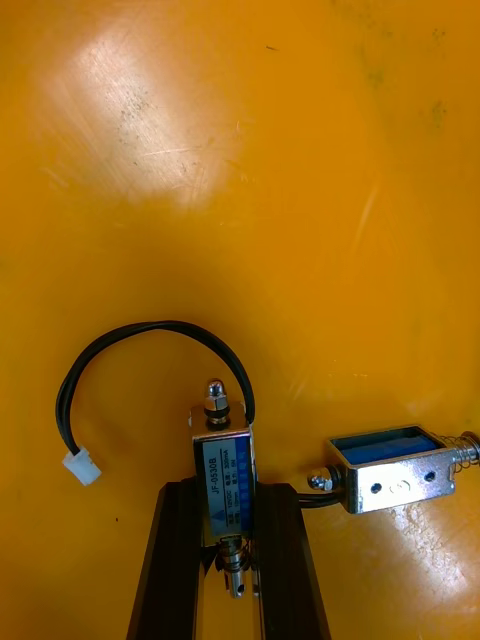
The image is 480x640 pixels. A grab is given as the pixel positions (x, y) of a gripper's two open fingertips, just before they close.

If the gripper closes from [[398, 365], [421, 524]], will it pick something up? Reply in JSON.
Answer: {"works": true}

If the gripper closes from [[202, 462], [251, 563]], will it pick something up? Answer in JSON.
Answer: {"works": false, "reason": "misses"}

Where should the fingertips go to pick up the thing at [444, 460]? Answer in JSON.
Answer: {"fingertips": [[353, 398], [380, 517]]}

